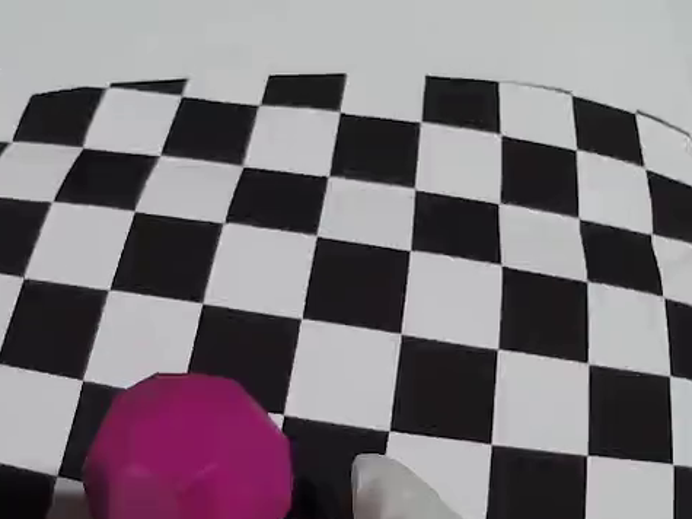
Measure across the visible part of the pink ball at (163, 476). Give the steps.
Real size ~ 3.3 cm
Edges: (83, 476), (290, 476)
Size in pixels = 290 - 83 = 207 px
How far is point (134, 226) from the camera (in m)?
0.170
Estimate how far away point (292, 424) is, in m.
0.149
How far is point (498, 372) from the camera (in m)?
0.154
